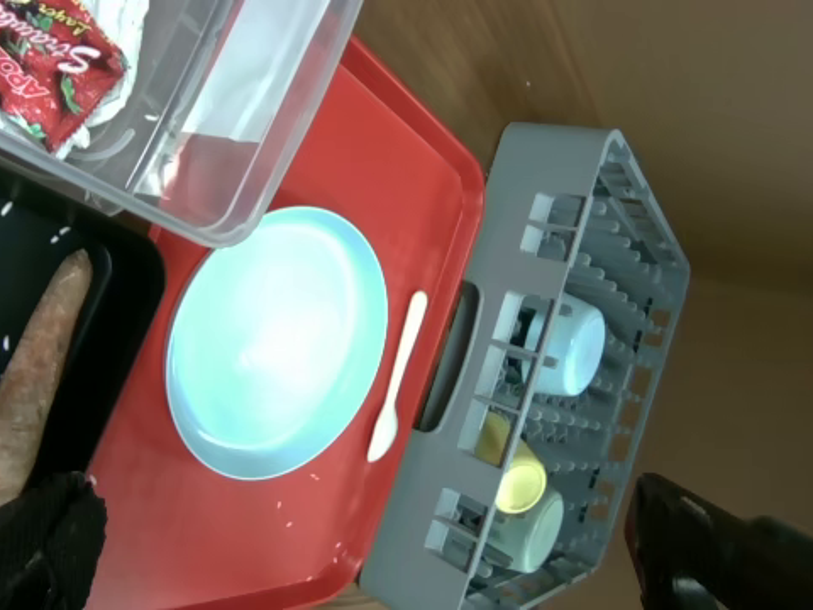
**depth from camera for the spoon at <385, 432>**
488 millimetres

**Which one is the hand closer to, the light blue plate at <280, 324> or the dishwasher rack at <576, 238>?**
the light blue plate

**what's the side-to-side gap from the fingers to the spoon at <385, 432>**
right: 18 millimetres

